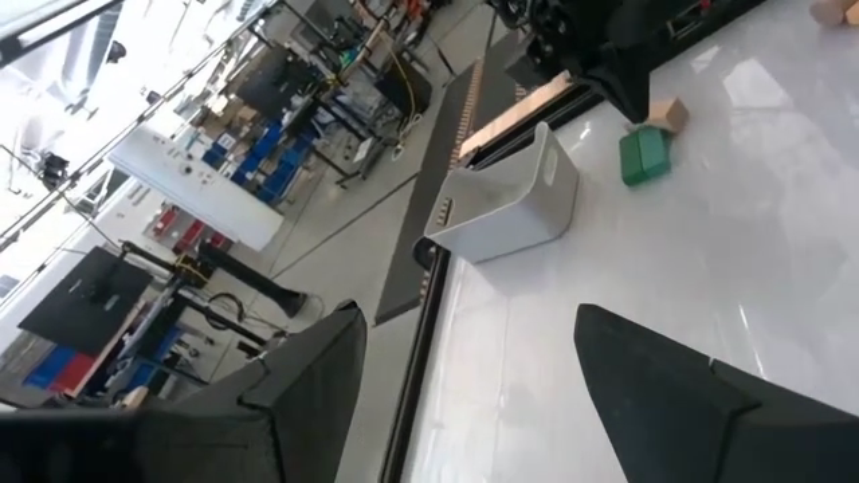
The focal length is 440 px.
Input: How far are you from the green block at pixel column 634, row 175? Measure from the fingertips. Reply in plain English.
Output: I estimate 0.427 metres.
